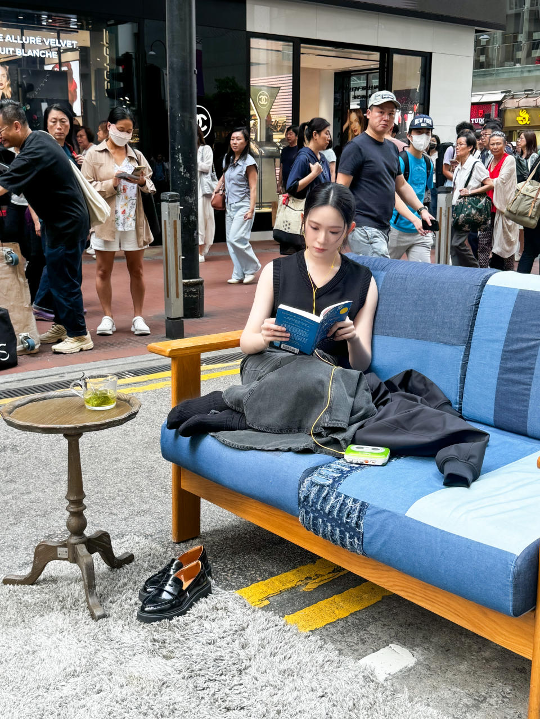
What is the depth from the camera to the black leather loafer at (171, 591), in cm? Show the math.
Opposite edges: (138, 620), (204, 569)
Physical size across the line of sight ≈ 31.0 cm
Apparent size = √((204 − 138)² + (620 − 569)²) = 83 px
Focal length ≈ 800 px
Depth = focal length × physical size / apparent size = 800 × 31.0 / 83 = 298.8 cm
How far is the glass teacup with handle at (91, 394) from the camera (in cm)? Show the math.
Opposite edges: (70, 388), (117, 388)
Physical size across the line of sight ≈ 18.3 cm
Apparent size = 117 − 70 = 47 px
Depth = focal length × physical size / apparent size = 800 × 18.3 / 47 = 311.5 cm
